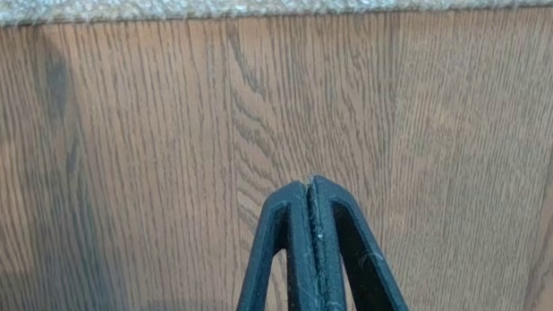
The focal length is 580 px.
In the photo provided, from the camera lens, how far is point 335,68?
447 mm

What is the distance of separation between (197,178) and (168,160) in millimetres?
28

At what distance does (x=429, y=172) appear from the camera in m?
0.47

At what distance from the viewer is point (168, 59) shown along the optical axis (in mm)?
449

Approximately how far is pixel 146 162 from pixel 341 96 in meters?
0.17

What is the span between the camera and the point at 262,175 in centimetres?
47.4

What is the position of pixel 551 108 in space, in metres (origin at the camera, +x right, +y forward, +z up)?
(0.210, 0.450, 0.035)

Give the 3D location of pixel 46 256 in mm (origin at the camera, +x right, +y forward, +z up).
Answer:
(-207, 504, -92)

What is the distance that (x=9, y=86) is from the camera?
18.05 inches

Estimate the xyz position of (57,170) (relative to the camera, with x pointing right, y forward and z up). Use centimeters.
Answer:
(-18.4, 47.9, -1.3)

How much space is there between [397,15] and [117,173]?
253 millimetres

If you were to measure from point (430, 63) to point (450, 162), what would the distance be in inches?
3.18

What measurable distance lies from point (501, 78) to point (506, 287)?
18.3cm

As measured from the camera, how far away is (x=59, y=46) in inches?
17.67

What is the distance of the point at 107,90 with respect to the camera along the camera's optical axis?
0.46 meters

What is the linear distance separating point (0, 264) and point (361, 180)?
13.08 inches

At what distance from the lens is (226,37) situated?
443 millimetres

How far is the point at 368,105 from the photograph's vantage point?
45.3 cm
